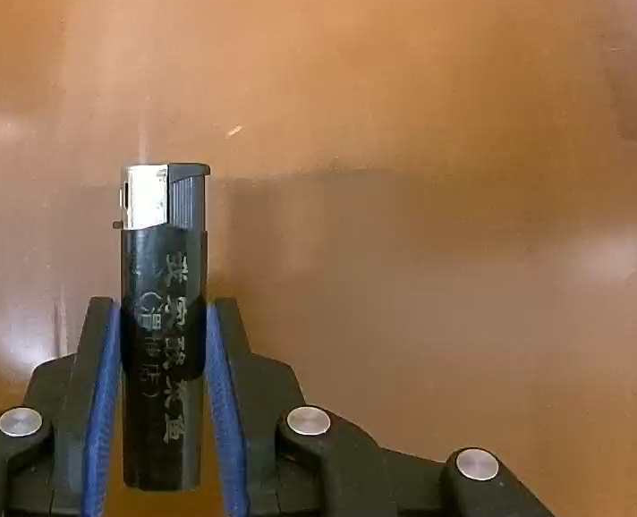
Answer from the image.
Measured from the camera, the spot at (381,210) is 0.208 metres away.
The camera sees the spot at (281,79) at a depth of 0.204 metres.
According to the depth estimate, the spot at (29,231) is 0.177 metres from the camera.
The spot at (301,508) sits 0.070 metres from the camera.
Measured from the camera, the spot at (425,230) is 0.212 metres away.
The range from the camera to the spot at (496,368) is 0.215 metres.
